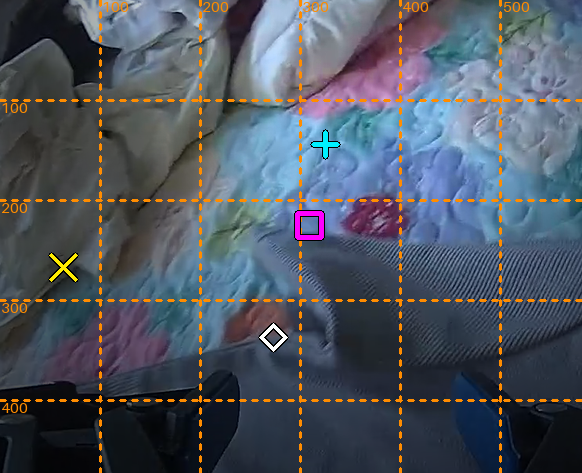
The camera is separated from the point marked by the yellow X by 541 mm.
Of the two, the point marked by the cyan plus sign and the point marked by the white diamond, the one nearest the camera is the point marked by the white diamond.
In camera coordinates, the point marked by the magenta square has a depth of 425 mm.
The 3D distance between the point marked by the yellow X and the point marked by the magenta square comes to 266 mm.
